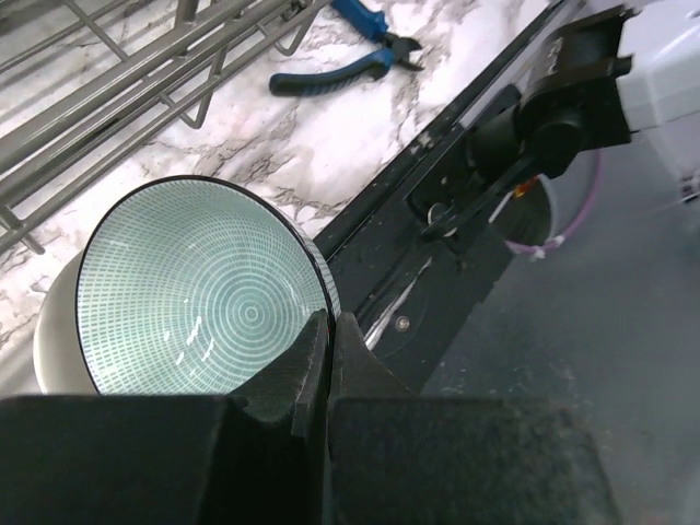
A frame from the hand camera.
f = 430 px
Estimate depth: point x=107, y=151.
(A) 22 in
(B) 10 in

B

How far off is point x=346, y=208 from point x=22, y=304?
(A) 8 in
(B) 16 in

A

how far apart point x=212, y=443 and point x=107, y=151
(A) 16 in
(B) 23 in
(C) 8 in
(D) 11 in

D

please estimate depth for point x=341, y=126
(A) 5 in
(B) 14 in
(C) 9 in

B

